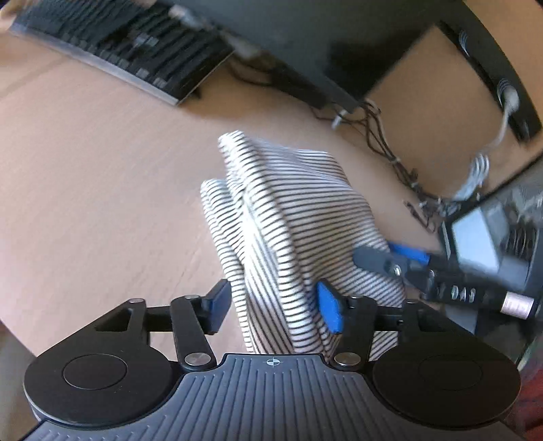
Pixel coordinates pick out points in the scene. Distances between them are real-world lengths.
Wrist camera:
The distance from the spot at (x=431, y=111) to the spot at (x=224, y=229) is 45.7 cm.
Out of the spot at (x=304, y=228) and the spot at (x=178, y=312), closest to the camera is the spot at (x=178, y=312).
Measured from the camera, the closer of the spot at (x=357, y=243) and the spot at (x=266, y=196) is the spot at (x=266, y=196).
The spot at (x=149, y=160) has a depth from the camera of 19.8 cm.
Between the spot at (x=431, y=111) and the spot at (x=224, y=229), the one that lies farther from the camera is the spot at (x=431, y=111).
